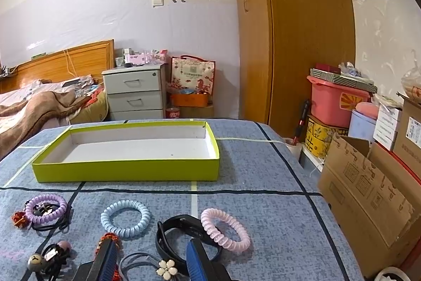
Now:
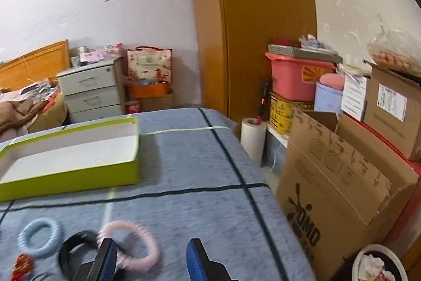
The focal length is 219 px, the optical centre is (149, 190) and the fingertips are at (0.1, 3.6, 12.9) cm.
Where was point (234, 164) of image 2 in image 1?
[295, 174]
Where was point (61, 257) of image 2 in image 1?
[160, 238]
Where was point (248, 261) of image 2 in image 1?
[317, 251]
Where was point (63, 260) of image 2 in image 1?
[163, 241]
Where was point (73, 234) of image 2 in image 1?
[168, 218]
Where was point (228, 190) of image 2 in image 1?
[294, 195]
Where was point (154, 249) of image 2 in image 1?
[245, 236]
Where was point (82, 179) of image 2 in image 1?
[159, 170]
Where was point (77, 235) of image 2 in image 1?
[175, 218]
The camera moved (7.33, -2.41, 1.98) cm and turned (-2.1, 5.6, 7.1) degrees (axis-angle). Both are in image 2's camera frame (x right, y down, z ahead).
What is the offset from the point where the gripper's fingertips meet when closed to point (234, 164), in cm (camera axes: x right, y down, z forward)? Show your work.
In image 1: (295, 174)
Lens distortion: too large to triangulate
Depth ≈ 27.0 cm
Right of the camera ≈ 11.1 cm
Down from the camera ≈ -3.4 cm
Offset = (right, down, depth) − fingertips = (11.1, -3.4, 27.0) − (0.1, 3.6, 12.9) = (11.0, -7.0, 14.1) cm
Between the fingers? no
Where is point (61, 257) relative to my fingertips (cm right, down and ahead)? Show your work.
In image 1: (160, 238)
Lens distortion: too large to triangulate
Depth ≈ 17.4 cm
Right of the camera ≈ -7.7 cm
Down from the camera ≈ 5.8 cm
Offset = (right, down, depth) − fingertips = (-7.7, 5.8, 17.4) − (0.1, 3.6, 12.9) = (-7.8, 2.2, 4.5) cm
Between the fingers? no
